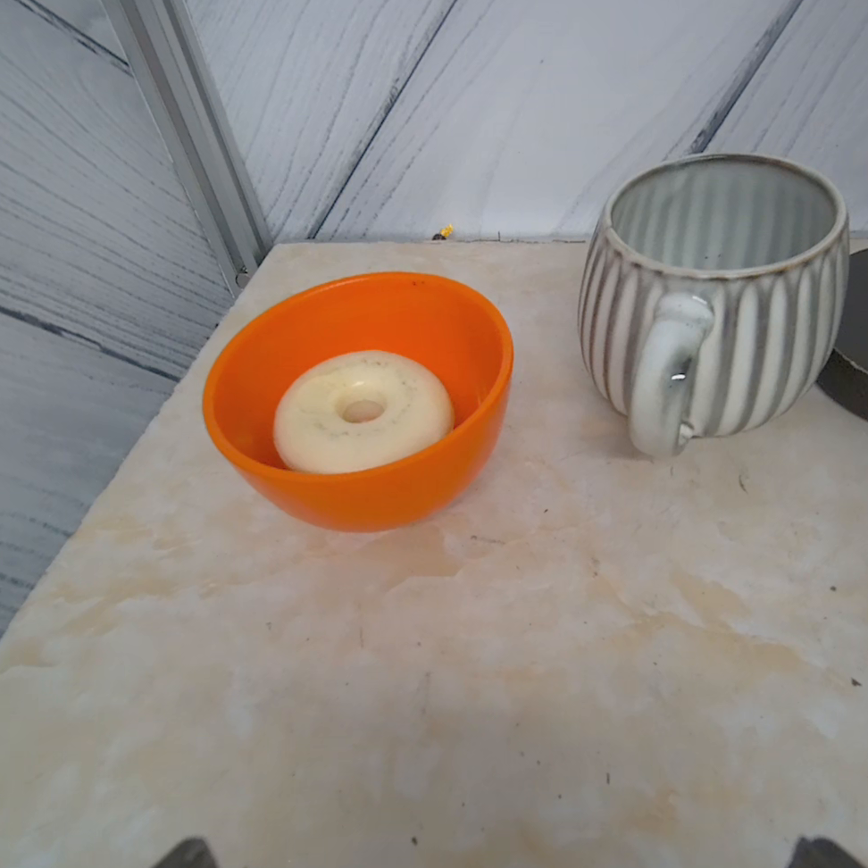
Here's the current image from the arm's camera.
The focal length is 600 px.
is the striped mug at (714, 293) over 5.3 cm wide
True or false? true
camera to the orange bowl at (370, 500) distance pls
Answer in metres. about 0.198 m
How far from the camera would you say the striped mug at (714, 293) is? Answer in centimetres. about 19.2 cm
